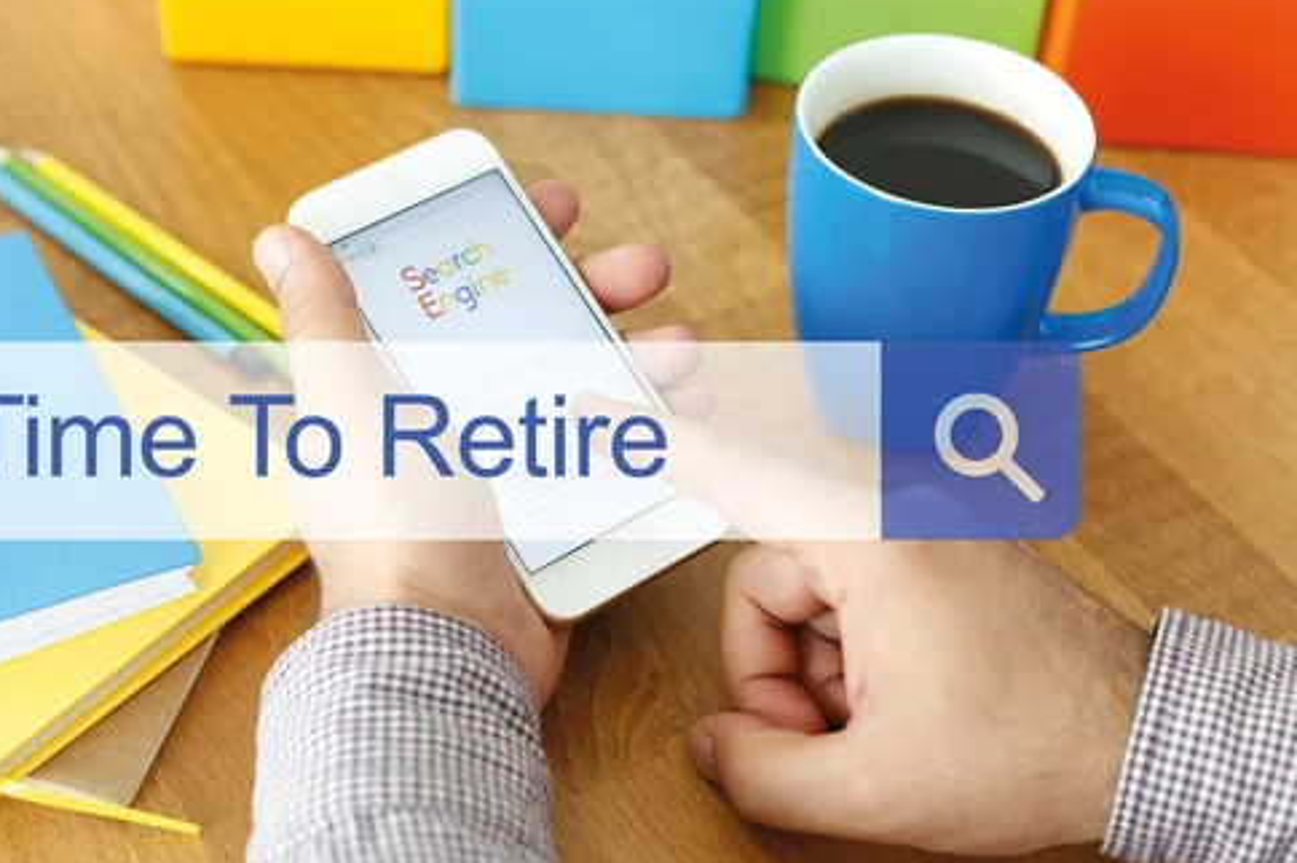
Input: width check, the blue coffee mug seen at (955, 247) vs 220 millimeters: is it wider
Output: No
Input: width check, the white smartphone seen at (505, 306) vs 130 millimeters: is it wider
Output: No
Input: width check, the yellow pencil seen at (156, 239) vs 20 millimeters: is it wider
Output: No
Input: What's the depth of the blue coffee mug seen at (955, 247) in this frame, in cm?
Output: Approx. 74.7 centimeters
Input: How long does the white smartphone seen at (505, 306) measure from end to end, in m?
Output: Approx. 0.141 meters
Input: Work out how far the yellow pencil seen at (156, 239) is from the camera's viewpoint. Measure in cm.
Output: Approx. 85.6 centimeters
